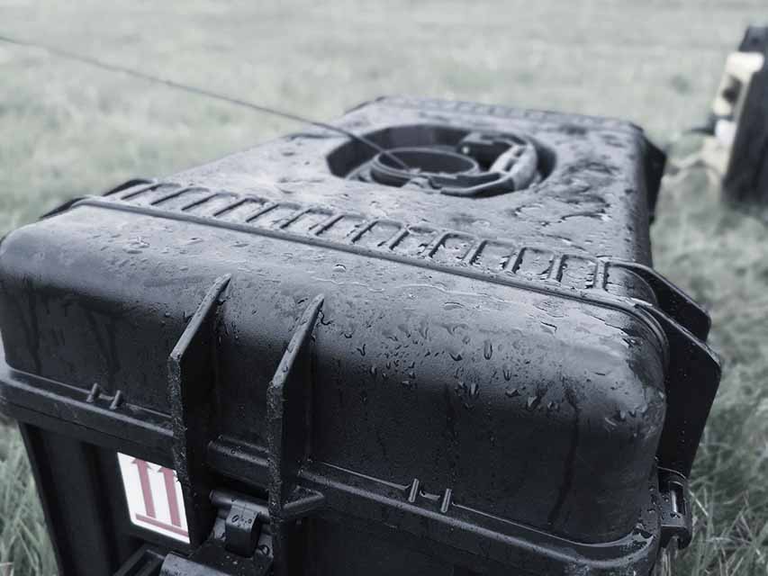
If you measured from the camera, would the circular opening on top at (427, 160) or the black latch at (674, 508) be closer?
The black latch.
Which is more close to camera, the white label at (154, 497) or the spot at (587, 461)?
The spot at (587, 461).
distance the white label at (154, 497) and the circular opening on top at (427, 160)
About 50.9 centimeters.
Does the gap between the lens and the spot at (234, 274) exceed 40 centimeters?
Yep.
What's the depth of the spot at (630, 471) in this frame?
About 66.0 centimeters.
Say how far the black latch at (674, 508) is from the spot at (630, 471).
About 8.6 centimeters.
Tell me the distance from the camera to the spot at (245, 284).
About 72.6 centimeters.
